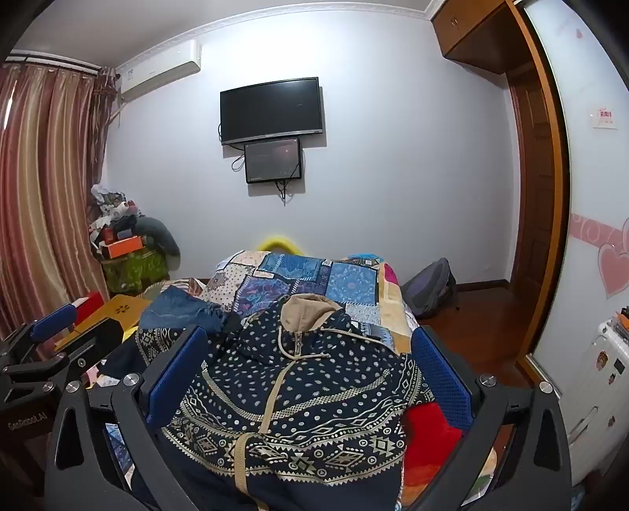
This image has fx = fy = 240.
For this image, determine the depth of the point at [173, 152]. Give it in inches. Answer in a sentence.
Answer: In camera coordinates, the point at [173, 152] has a depth of 63.5 inches.
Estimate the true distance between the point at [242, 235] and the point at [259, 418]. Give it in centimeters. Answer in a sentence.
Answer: A straight line from the point at [242, 235] to the point at [259, 418] would be 159.1 centimeters long.
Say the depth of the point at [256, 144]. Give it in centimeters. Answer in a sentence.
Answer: The point at [256, 144] is at a depth of 150.9 centimeters.
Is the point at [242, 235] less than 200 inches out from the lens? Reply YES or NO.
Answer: YES
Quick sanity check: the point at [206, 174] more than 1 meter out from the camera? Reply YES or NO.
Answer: YES
